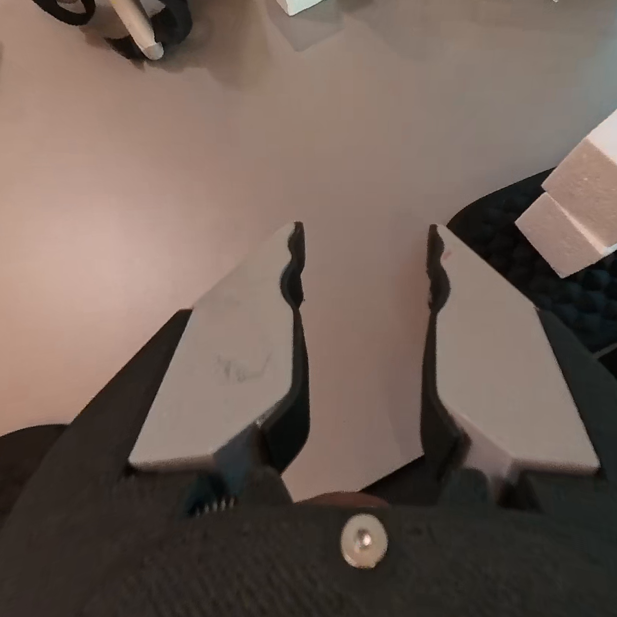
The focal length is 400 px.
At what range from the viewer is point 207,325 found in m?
0.09

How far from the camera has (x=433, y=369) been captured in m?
0.08

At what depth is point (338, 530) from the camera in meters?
0.06

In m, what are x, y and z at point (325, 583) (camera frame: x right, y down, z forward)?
(0.003, 0.031, 0.050)

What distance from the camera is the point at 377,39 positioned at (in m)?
0.32

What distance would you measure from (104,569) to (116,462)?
0.01 m

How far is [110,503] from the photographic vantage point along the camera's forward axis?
0.07 metres

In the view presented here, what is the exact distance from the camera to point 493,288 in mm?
93

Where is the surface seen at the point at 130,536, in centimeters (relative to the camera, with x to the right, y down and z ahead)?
(-2.3, 3.0, 6.2)

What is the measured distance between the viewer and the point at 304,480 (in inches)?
10.38

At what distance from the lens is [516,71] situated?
293mm

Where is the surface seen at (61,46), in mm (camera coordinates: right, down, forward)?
(-211, -231, 358)

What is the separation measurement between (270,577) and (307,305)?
0.23 meters

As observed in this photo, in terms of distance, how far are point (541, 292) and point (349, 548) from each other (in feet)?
0.80

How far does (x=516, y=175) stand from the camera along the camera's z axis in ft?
0.91
